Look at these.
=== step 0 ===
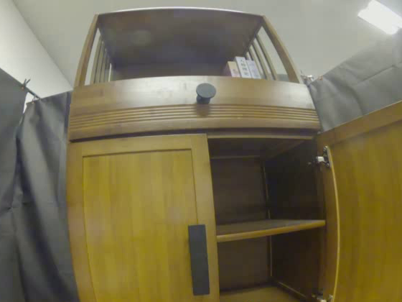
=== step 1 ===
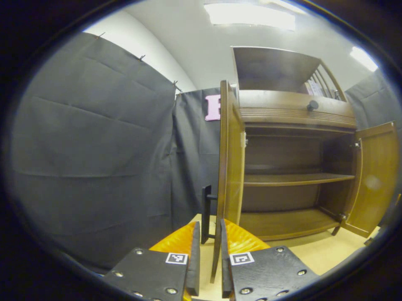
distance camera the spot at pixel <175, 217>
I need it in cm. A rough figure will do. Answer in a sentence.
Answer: From the lens, the spot at pixel <175, 217> is about 138 cm away.
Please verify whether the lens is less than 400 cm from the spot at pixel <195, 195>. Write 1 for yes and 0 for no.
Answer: 1
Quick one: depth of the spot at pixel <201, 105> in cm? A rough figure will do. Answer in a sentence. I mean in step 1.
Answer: Measured from the camera, the spot at pixel <201, 105> is 174 cm away.
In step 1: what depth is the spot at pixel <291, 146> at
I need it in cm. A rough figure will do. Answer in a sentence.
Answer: The image puts the spot at pixel <291, 146> at a depth of 77 cm.
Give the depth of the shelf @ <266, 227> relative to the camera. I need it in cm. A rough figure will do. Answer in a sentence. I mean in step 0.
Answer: Seen from the camera, the shelf @ <266, 227> lies at a depth of 50 cm.
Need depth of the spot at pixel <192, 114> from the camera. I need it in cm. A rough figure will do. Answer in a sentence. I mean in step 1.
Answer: The range from the camera to the spot at pixel <192, 114> is 173 cm.
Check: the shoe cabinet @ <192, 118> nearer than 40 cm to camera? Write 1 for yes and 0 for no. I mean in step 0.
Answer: 0
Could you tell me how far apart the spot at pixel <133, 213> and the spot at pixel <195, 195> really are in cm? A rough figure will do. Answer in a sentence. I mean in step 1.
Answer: The 3D distance between the spot at pixel <133, 213> and the spot at pixel <195, 195> comes to 74 cm.
